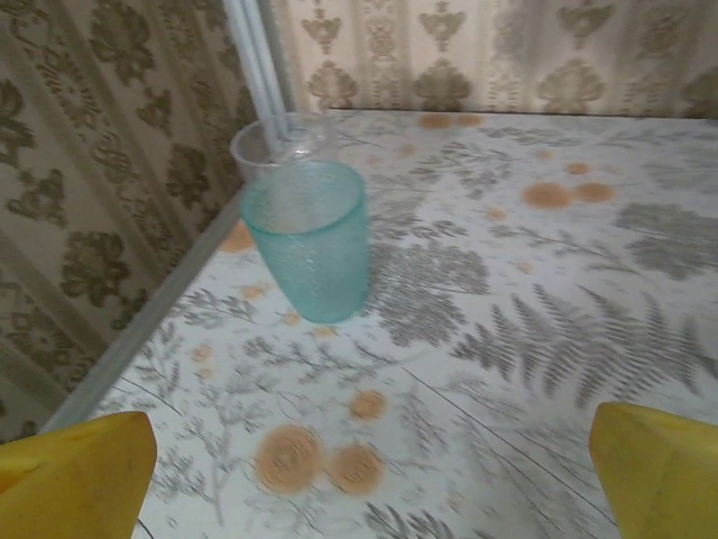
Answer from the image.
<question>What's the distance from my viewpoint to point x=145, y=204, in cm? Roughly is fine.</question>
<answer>The depth is 42 centimeters.</answer>
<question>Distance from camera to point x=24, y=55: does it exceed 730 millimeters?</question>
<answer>No</answer>
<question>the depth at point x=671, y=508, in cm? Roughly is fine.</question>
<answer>I'd estimate 7 centimeters.</answer>
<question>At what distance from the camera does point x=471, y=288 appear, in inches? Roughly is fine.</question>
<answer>It's about 13 inches away.</answer>
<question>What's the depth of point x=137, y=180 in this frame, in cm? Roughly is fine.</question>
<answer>Roughly 41 centimeters.</answer>
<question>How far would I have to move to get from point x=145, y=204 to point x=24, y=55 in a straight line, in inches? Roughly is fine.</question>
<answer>About 6 inches apart.</answer>
